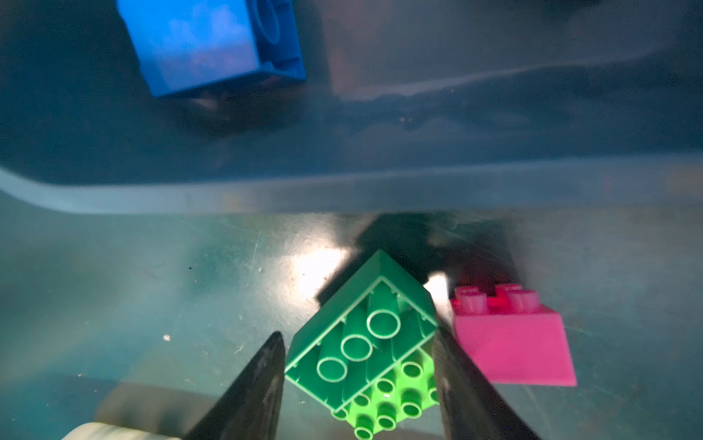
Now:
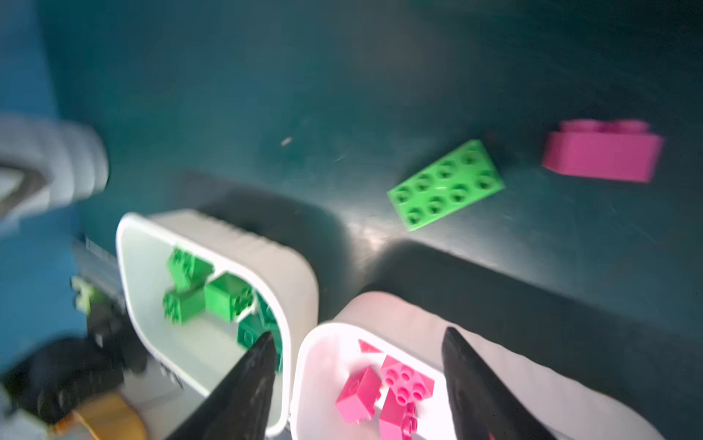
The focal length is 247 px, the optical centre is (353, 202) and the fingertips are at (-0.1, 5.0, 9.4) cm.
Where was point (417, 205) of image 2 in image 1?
[365, 412]
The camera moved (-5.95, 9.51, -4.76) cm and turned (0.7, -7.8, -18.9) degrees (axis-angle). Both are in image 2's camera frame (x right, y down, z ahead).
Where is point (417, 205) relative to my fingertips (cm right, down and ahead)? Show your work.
Same point in image 1: (365, 412)
Lens distortion: small
Corrected for the turn = (365, 412) rotated by (-0.7, 7.8, 18.9) degrees = (329, 414)
Disparity in y = 414 - 205 = 209 px
Pixels from centre = 414 - 202 = 212 px
Depth = (focal length · move down - pixels from centre · move ahead) / disparity = (247 · 9.51 - 212 · (-4.76)) / 209 = (2348.97 - (-1009.12)) / 209 = 3358.09 / 209 = 16.1 cm
Right of the camera = (x - centre x) · depth / focal length = (417 - 353) · 16.1 / 247 = 4.2 cm
Down from the camera = (y - centre y) · depth / focal length = (205 - 202) · 16.1 / 247 = 0.2 cm
From the fingertips = (right, down, depth) - fingertips = (4.2, 0.2, 16.1) - (-0.1, 5.0, 9.4) = (4.3, -4.8, 6.7) cm
Between the fingers? no
